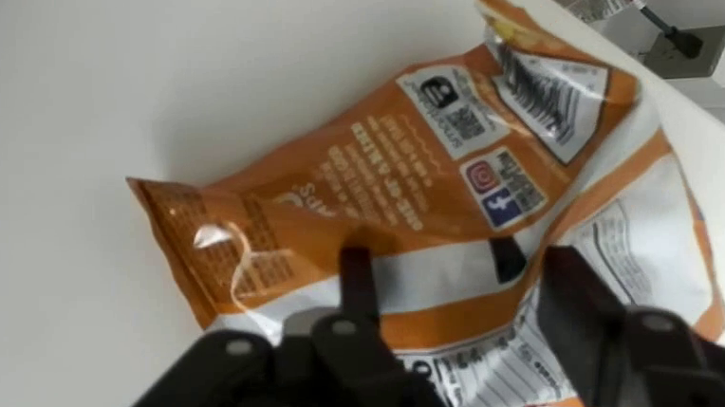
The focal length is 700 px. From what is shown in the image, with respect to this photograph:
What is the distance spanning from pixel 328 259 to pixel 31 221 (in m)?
0.075

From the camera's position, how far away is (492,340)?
6.42 inches

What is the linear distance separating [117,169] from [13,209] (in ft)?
0.087

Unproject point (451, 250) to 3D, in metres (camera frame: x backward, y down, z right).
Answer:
(-0.171, 0.012, 0.022)

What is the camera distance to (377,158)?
184 mm

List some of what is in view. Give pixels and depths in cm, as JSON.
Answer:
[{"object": "packet", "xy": [337, 189], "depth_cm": 18.1}, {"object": "socket", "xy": [693, 56], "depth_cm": 96.2}]

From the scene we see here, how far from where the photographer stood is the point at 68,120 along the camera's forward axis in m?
0.170

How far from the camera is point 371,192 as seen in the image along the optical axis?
18.1 cm

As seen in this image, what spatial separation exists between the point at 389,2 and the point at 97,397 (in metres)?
0.136

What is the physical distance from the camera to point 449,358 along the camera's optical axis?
15.9cm

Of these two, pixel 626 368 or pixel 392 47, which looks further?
pixel 392 47

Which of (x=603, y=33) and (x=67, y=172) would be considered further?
(x=603, y=33)

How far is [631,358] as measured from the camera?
114 millimetres

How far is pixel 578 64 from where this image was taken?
0.178 m

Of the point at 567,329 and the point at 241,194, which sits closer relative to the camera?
the point at 567,329

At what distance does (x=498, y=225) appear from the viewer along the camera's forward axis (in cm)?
18.2

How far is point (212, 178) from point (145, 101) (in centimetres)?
2.7

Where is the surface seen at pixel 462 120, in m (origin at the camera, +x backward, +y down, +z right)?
(-0.193, -0.023, 0.027)
